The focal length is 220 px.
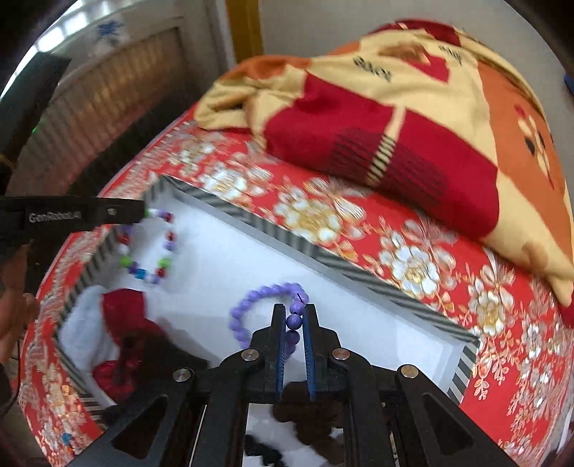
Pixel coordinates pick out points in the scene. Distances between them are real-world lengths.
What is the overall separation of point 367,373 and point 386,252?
0.14 meters

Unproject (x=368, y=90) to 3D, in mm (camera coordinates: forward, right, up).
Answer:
(205, 99, 203)

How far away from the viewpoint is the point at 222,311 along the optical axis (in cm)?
16.7

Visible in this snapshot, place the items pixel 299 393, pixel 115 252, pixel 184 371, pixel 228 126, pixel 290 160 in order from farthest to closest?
pixel 228 126 > pixel 290 160 > pixel 115 252 > pixel 299 393 > pixel 184 371

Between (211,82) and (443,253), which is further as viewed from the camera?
(211,82)

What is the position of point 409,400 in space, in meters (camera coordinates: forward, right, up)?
(0.052, 0.039, -0.047)

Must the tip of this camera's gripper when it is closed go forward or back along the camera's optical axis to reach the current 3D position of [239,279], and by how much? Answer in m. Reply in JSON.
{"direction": "forward", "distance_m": 0.049}

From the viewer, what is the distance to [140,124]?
33.9 cm

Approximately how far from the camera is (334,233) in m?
0.20

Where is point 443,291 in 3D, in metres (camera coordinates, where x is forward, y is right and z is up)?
(0.166, 0.143, -0.034)

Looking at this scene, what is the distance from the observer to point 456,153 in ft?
0.54

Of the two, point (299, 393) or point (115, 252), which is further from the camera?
point (115, 252)

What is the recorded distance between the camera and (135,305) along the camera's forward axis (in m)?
0.14

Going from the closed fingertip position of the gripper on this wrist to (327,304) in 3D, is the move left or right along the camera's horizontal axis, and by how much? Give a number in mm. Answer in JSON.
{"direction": "right", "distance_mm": 29}

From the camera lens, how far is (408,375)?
0.06 metres

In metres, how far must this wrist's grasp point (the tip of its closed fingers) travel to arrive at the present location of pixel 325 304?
0.05

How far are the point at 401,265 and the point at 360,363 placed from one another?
13.5 centimetres

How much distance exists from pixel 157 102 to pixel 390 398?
0.59 metres

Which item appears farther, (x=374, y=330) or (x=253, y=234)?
(x=253, y=234)

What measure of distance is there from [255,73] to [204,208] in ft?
0.71

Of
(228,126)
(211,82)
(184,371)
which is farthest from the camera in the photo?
(211,82)

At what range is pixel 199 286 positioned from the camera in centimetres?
17.7

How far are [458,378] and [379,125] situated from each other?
0.25m

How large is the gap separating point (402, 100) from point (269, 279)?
10.11 inches

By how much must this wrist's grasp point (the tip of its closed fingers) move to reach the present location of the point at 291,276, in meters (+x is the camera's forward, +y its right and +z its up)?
(0.049, 0.001, 0.019)

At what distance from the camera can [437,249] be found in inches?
7.30

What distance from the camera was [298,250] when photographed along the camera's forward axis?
16.8cm
